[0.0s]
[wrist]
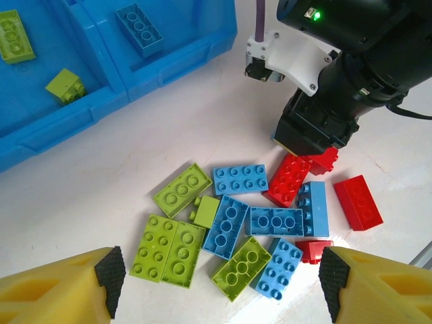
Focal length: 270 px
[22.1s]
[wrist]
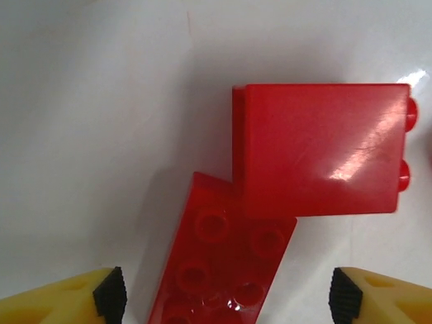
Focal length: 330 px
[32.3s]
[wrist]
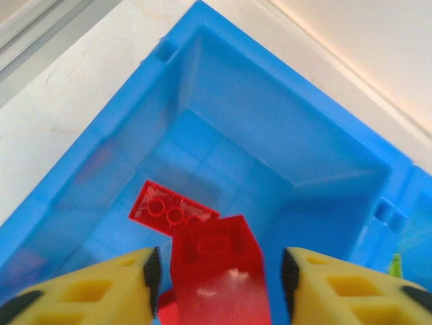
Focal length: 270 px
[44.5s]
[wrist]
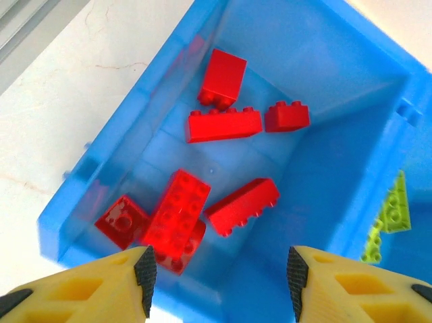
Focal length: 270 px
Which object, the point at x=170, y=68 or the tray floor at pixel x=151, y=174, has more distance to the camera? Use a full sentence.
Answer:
In terms of distance to the camera, between the point at x=170, y=68 and the tray floor at pixel x=151, y=174 the larger belongs to the tray floor at pixel x=151, y=174.
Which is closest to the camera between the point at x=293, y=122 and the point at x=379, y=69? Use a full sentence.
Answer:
For the point at x=293, y=122 versus the point at x=379, y=69, closer to the camera is the point at x=379, y=69.
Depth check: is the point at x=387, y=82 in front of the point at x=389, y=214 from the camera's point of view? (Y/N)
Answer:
Y
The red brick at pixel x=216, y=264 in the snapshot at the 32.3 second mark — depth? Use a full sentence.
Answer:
From the lens, the red brick at pixel x=216, y=264 in the snapshot at the 32.3 second mark is about 9.0 cm away.
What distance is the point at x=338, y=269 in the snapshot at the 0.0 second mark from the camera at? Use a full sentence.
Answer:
The depth of the point at x=338, y=269 in the snapshot at the 0.0 second mark is 8.1 cm.
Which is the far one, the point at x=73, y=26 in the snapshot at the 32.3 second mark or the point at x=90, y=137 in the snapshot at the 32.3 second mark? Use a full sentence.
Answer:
Of the point at x=73, y=26 in the snapshot at the 32.3 second mark and the point at x=90, y=137 in the snapshot at the 32.3 second mark, the more distant from the viewpoint is the point at x=73, y=26 in the snapshot at the 32.3 second mark.
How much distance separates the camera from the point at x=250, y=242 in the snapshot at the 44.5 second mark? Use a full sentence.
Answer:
The depth at the point at x=250, y=242 in the snapshot at the 44.5 second mark is 24.3 cm.
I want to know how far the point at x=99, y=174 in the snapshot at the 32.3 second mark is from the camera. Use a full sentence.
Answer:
From where the picture was taken, the point at x=99, y=174 in the snapshot at the 32.3 second mark is about 14.5 cm away.
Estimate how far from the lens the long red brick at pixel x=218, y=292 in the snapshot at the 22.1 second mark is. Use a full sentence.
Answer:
The long red brick at pixel x=218, y=292 in the snapshot at the 22.1 second mark sits 9.6 cm from the camera.
